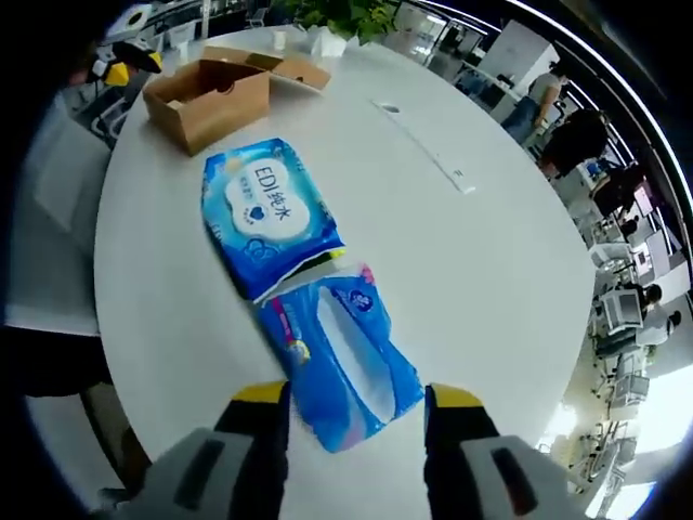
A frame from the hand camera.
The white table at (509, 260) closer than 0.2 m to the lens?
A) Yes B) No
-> B)
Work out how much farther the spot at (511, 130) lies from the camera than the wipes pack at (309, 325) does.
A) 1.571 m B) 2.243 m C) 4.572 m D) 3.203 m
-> A)
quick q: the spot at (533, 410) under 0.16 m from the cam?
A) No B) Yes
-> A)
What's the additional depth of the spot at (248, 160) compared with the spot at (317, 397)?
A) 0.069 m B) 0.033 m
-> A)
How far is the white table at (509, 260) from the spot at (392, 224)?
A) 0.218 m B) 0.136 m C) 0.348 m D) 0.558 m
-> A)
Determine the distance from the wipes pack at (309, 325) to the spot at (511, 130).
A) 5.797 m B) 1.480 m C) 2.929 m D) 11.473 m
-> C)
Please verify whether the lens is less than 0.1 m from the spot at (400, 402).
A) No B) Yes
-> A)
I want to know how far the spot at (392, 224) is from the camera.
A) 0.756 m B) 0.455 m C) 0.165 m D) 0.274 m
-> D)
